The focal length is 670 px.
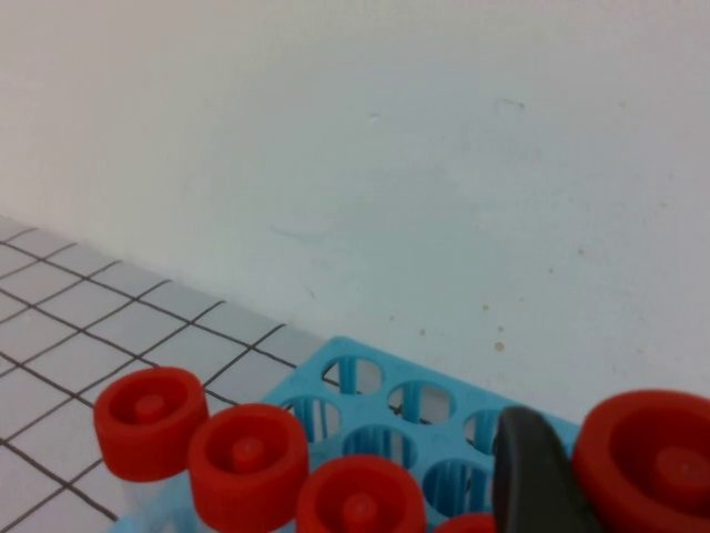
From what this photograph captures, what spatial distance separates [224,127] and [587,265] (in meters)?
0.182

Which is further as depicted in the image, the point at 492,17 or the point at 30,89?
the point at 30,89

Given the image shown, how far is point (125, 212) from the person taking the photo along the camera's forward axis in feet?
1.334

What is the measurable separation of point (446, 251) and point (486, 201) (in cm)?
3.1

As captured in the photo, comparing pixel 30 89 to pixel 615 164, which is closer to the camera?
pixel 615 164

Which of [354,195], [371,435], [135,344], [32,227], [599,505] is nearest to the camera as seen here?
[599,505]

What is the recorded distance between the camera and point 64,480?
0.945ft

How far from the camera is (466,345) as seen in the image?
30.3cm

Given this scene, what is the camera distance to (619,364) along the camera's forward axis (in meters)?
0.266

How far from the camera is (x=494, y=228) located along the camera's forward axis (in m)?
0.270

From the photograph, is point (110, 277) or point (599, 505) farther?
point (110, 277)

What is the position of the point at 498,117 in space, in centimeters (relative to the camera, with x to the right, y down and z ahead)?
(5.6, -5.9, 25.0)

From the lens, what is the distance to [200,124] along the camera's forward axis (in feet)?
1.109

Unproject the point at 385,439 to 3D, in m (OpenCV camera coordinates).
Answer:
(0.013, 0.053, 0.219)

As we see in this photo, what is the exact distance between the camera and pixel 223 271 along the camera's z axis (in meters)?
0.381

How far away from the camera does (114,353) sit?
36.6 cm

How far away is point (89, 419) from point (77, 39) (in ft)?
0.654

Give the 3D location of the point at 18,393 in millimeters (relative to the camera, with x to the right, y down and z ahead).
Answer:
(-164, 58, 337)

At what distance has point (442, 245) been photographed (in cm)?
28.8

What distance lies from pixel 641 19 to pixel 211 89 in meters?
0.193

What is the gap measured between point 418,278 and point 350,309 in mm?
49

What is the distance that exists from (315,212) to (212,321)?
108 millimetres

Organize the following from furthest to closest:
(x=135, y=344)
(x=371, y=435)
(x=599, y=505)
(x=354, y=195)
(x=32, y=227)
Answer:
(x=32, y=227), (x=135, y=344), (x=354, y=195), (x=371, y=435), (x=599, y=505)
